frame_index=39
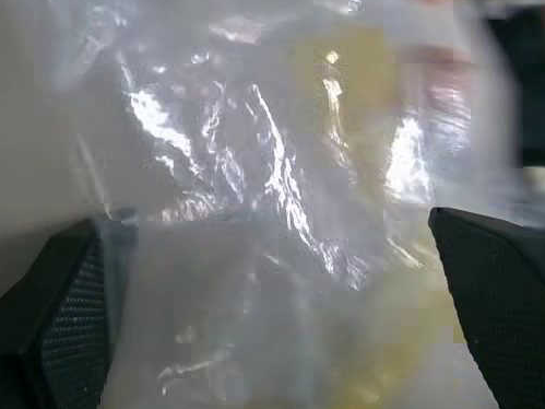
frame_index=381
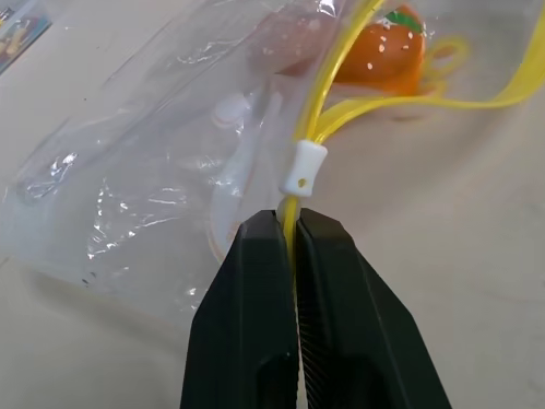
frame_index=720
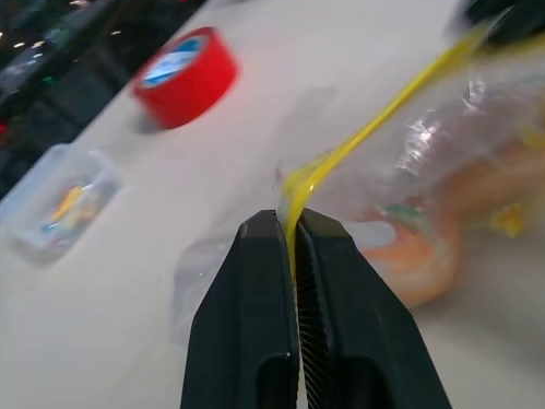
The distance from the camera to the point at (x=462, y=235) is 0.19 m.
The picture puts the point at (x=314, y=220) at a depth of 0.09 m.
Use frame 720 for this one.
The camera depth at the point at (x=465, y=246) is 0.18 m.
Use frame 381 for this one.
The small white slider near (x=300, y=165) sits 0.08 m from the camera.
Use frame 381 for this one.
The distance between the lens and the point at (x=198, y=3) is 0.27 m.
